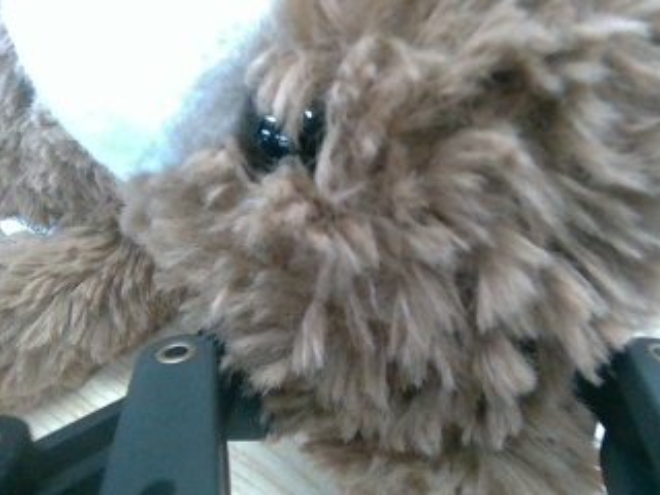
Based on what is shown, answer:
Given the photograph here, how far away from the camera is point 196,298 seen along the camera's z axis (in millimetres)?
75

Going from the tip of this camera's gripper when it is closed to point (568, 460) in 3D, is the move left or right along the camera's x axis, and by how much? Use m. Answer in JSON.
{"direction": "right", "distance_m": 0.026}

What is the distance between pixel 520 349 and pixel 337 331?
28mm

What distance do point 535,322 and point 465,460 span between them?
30 mm

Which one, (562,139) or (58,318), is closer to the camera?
(562,139)

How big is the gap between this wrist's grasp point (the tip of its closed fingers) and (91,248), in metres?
0.095

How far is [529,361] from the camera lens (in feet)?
0.220

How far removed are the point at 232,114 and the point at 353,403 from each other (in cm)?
4.9

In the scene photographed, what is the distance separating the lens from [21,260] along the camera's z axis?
0.448ft

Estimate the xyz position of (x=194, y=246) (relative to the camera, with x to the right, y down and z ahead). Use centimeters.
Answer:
(-2.0, 0.0, 6.9)

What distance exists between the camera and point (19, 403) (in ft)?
0.436

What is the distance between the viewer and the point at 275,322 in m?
0.070

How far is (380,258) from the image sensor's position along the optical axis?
6.0 cm

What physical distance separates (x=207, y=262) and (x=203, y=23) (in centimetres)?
3.4

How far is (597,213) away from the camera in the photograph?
5.9cm

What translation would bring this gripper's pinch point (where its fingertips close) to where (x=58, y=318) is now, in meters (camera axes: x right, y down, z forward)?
(-0.091, 0.014, 0.019)

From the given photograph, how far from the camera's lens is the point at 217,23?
0.207 ft

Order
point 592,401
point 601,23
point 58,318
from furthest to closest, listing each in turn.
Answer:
point 58,318 → point 592,401 → point 601,23

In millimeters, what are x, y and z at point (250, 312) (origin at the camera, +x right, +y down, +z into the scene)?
(-12, 10, 70)

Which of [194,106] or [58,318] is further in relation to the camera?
[58,318]

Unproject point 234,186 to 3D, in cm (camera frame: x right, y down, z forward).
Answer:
(-1.4, -0.9, 6.6)

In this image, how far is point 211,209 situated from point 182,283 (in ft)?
0.048

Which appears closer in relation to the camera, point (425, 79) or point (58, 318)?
point (425, 79)

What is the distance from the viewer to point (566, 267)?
0.060 meters

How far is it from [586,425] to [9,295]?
14.5 cm

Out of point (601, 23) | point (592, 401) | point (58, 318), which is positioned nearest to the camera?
point (601, 23)

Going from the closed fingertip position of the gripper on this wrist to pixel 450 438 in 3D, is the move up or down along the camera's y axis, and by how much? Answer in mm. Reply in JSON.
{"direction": "down", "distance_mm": 26}
